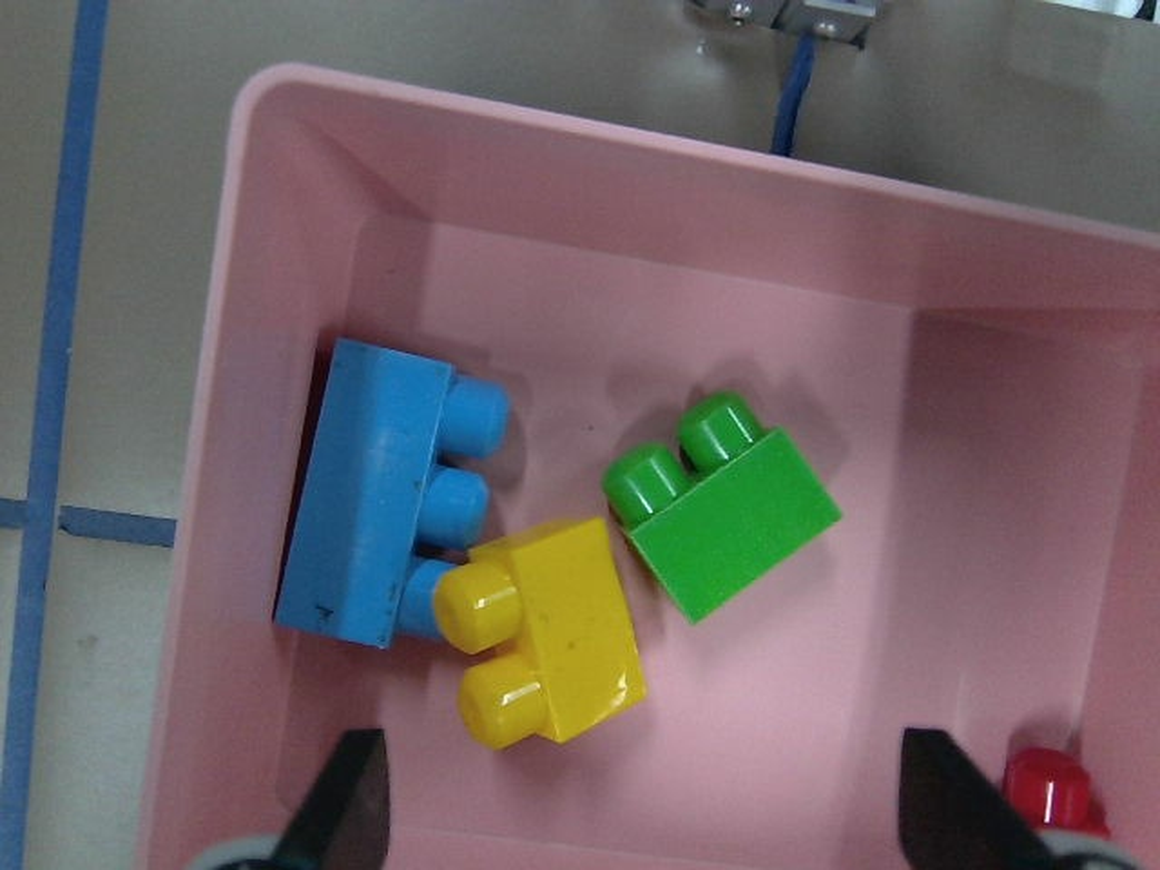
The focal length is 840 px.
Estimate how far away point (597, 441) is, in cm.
31.0
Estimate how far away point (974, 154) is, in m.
0.319
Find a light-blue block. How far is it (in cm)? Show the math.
Pixel: (381, 497)
Endpoints: (361, 642), (426, 359)
Size in pixels = sqrt((426 - 361)^2 + (642 - 359)^2) = 290 px
Actual size: about 9.4 cm
Distance from the camera = focal length * actual size / size in pixels = 840 * 9.4 / 290 = 27.2 cm
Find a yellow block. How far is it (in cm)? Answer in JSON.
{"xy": [537, 593], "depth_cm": 26.5}
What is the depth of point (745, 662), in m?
0.319
